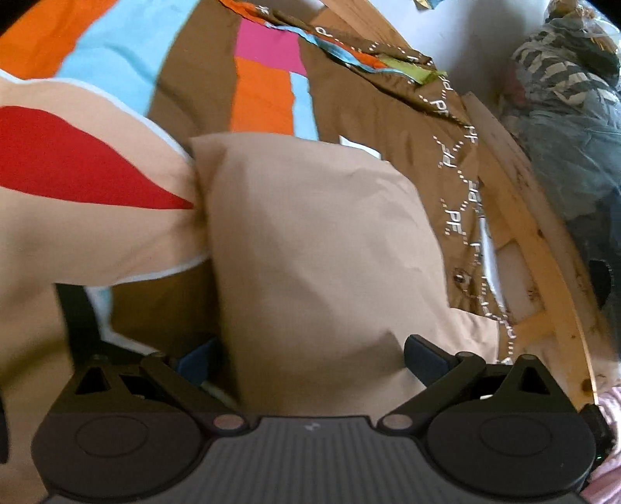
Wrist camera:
please estimate depth for the point at (87,212)
4.4in
If I'm looking through this camera, how far away is the point at (160,49)?
6.3in
Distance, the point at (87,212) to the point at (262,440)?
5.4in
quick check: the point at (262,440) or the point at (139,177) closer to cam?
the point at (262,440)
distance the point at (115,112) and the point at (160,49)
3.4in
If you measured from the camera, would the point at (385,31) or the point at (115,112) be closer?
the point at (115,112)
How far is the point at (455,230) from me, looking through this camera?
14.6in
